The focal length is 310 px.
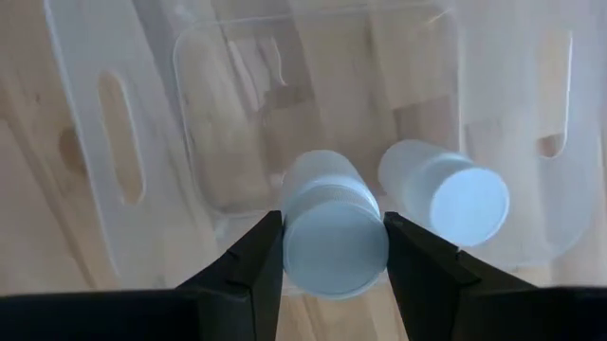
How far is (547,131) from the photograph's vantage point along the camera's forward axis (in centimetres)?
20.3

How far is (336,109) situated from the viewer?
0.637ft

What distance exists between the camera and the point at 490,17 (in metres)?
0.188

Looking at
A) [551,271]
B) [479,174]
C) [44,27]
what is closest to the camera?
[479,174]

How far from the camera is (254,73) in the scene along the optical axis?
0.616 feet

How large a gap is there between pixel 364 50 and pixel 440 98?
0.058 metres

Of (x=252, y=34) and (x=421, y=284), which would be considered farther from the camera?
(x=252, y=34)

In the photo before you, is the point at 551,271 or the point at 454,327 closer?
the point at 454,327

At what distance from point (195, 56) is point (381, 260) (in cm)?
15.9

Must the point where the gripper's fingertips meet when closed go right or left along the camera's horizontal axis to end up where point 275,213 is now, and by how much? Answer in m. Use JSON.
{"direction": "left", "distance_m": 0.022}

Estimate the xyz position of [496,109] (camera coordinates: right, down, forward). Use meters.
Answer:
(0.122, -0.041, 0.199)

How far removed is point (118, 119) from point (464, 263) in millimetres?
203

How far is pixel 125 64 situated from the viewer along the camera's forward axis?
18.3 centimetres

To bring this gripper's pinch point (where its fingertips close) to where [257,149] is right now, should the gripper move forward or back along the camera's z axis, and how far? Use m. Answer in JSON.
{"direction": "forward", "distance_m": 0.087}

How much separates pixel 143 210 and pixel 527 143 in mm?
259

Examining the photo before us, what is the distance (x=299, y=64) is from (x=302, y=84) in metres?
0.012

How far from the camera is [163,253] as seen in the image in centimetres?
20.7

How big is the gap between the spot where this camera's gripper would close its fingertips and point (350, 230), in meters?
0.015

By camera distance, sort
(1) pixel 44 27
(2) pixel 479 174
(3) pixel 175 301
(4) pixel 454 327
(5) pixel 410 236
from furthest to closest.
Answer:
1. (1) pixel 44 27
2. (2) pixel 479 174
3. (5) pixel 410 236
4. (4) pixel 454 327
5. (3) pixel 175 301

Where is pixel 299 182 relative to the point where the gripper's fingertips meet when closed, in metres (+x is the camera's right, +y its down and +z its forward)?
(-0.014, -0.014, 0.008)

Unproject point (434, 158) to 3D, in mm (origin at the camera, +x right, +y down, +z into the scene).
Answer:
(60, -6, 147)

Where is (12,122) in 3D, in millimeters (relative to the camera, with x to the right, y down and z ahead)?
(-182, -30, 187)

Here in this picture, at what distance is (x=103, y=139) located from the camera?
0.627 feet

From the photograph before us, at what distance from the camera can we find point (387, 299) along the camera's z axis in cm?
22.2

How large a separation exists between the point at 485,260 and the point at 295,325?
0.144 m

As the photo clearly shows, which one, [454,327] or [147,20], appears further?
[147,20]

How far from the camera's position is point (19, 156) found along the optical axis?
7.51 inches
